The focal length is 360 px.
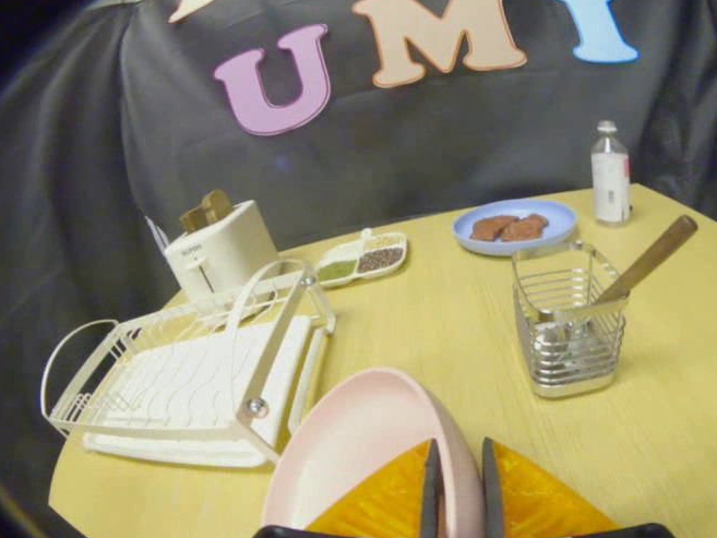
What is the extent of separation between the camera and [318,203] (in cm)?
90.8

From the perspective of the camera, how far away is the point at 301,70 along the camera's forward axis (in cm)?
74.7

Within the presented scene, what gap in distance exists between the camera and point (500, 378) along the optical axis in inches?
11.07

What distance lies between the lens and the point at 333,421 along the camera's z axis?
23.6 centimetres

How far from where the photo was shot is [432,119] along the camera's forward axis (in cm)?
76.0

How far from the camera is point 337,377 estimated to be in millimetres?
362

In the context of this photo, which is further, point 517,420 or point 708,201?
point 708,201

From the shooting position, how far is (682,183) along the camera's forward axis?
0.617 m

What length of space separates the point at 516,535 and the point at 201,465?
13.99 inches

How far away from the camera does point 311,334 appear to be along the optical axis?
44.9 centimetres

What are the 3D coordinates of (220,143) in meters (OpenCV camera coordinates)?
(-0.398, -0.387, 0.867)

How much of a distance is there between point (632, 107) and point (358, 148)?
0.678 m

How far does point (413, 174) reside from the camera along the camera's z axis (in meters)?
0.831

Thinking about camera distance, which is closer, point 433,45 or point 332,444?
point 332,444

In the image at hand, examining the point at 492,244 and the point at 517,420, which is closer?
the point at 517,420

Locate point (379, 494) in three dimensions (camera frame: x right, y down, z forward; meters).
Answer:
(0.001, 0.083, 0.095)

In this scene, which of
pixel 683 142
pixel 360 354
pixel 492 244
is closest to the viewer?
pixel 360 354

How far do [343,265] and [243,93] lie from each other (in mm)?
629

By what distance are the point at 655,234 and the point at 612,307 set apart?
39.0 cm

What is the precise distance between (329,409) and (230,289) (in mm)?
346

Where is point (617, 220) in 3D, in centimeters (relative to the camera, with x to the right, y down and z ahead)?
(40.7, -10.4, 46.5)

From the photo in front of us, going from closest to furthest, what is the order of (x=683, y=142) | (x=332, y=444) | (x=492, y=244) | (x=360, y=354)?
(x=332, y=444), (x=360, y=354), (x=492, y=244), (x=683, y=142)

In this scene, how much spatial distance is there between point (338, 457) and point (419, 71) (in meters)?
0.844
